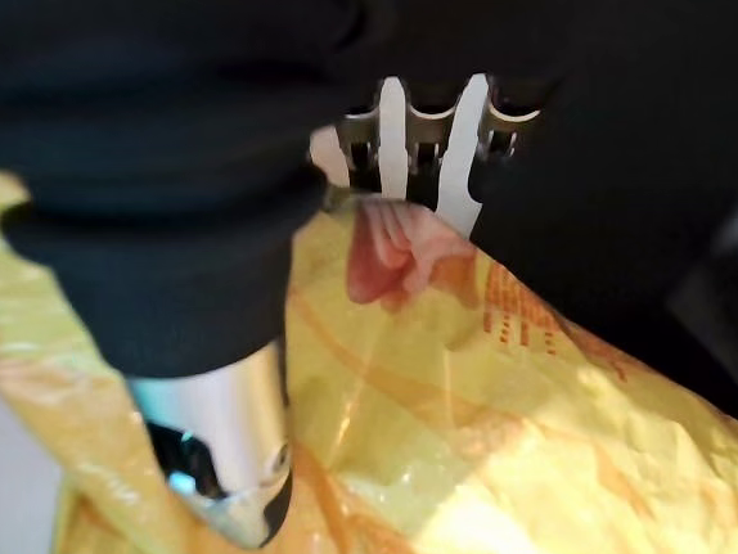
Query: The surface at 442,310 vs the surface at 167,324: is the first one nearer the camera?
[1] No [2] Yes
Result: [1]
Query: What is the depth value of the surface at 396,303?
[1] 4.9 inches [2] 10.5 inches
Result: [1]
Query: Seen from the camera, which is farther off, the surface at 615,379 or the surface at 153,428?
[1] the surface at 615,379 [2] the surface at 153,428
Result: [1]
